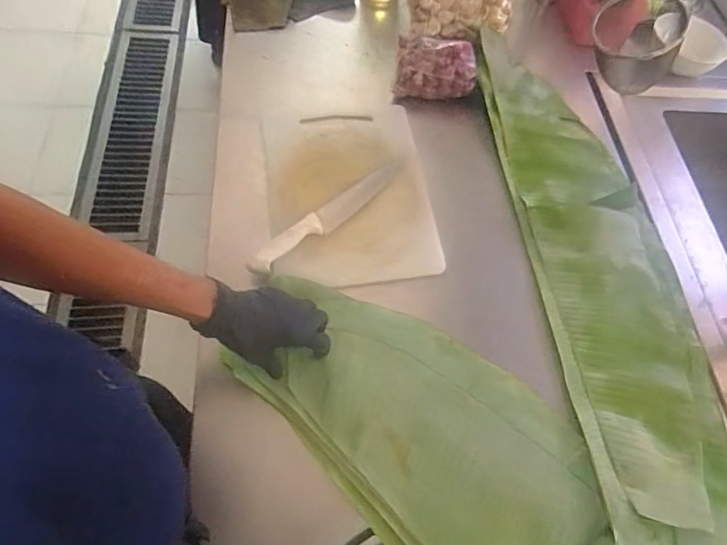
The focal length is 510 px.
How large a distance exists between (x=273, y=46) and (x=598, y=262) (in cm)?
70.0

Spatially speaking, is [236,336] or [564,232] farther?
[564,232]

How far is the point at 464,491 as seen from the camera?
23.21 inches

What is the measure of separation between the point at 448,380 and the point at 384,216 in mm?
268

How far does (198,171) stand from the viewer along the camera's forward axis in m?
1.906

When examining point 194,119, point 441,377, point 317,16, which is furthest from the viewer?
point 194,119

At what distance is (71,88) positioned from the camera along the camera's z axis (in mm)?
2071

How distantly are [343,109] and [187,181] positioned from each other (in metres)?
1.152

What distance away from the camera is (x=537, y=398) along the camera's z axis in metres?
0.649

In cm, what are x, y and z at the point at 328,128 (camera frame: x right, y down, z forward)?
(-5.4, -24.2, 86.8)

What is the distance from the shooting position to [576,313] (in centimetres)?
70.9

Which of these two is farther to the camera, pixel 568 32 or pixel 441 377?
pixel 568 32

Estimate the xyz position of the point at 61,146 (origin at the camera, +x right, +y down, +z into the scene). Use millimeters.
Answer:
(-1088, -463, 2026)

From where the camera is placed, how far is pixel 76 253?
1.606ft

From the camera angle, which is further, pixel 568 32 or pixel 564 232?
pixel 568 32

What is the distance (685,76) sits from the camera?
101.3 cm

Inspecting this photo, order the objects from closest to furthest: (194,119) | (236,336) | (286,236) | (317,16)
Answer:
(236,336) < (286,236) < (317,16) < (194,119)

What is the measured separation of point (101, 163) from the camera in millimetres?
2037

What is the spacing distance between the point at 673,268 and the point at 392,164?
488 millimetres

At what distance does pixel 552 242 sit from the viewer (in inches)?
29.72

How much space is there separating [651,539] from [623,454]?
3.82 inches

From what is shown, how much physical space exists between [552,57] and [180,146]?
1.373m

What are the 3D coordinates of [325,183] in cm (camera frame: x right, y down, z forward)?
(-5.4, -13.8, 79.9)
